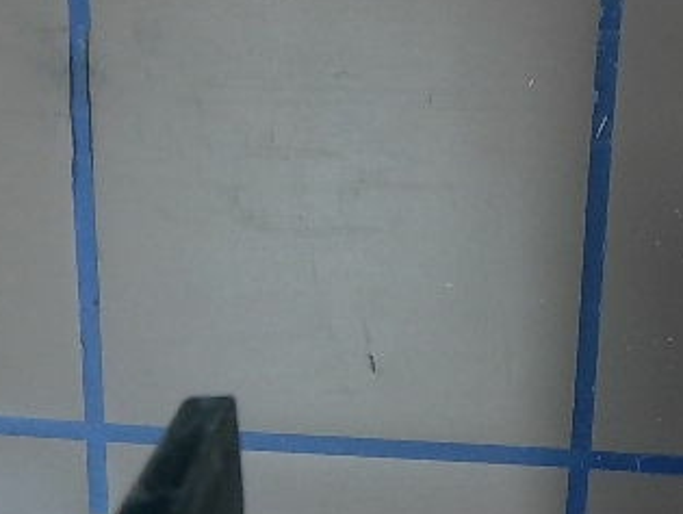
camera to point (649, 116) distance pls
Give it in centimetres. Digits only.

43.7

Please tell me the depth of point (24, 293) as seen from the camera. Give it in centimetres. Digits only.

51.4

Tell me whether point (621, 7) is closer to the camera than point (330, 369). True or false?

True

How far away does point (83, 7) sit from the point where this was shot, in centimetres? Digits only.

46.6

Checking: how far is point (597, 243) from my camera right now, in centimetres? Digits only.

45.8

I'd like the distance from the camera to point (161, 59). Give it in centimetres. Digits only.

46.7

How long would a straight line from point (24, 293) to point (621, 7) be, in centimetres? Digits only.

31.2

